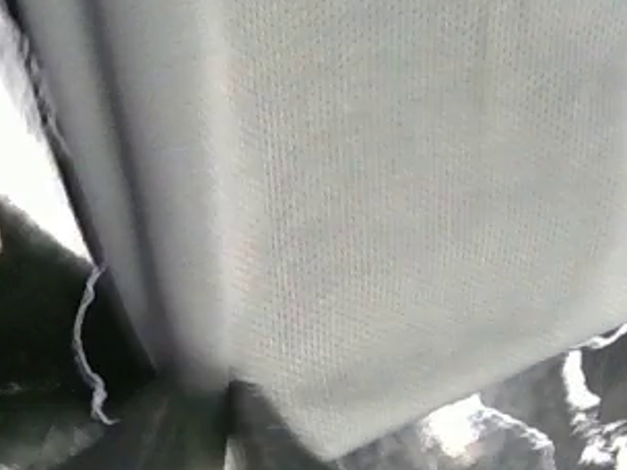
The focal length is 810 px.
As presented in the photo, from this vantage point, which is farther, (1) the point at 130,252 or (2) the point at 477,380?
(2) the point at 477,380

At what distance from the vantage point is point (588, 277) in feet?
0.64

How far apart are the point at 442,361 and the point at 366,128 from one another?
0.188 feet

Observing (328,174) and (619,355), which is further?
(619,355)

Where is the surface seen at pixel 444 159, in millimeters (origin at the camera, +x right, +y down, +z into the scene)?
(25, -14, 164)

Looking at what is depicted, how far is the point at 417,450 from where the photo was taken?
20.0cm

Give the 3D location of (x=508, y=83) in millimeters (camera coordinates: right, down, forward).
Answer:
(37, -29, 166)

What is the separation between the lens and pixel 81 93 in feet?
0.40

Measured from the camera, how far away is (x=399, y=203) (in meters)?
0.16

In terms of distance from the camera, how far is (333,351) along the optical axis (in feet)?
0.53

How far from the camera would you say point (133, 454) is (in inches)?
3.89

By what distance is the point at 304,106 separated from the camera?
0.14m

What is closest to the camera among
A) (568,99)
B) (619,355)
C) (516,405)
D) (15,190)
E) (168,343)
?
(15,190)

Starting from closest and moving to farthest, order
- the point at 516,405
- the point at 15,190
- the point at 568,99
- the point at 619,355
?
the point at 15,190
the point at 568,99
the point at 516,405
the point at 619,355

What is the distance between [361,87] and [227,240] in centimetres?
3.7

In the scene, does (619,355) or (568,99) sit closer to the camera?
(568,99)

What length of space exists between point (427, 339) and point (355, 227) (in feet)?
0.11

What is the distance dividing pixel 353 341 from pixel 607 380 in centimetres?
11.3

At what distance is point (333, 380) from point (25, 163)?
0.07 metres

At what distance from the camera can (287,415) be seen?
0.518 ft

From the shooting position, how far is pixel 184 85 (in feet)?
0.42

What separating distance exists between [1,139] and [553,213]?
4.69 inches

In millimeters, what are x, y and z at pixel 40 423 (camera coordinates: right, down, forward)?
(-48, 33, 135)
